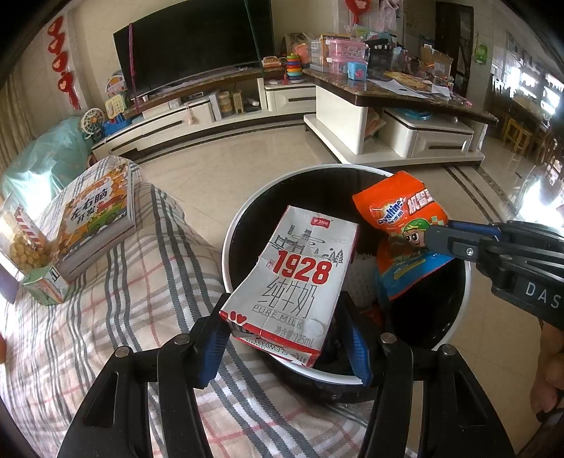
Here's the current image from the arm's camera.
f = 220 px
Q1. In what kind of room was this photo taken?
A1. A living room

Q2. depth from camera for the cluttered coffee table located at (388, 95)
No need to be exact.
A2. In camera coordinates, the cluttered coffee table located at (388, 95) has a depth of 0.64 m.

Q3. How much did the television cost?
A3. Can't tell from the photo

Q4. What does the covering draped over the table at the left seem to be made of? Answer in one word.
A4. Fabric

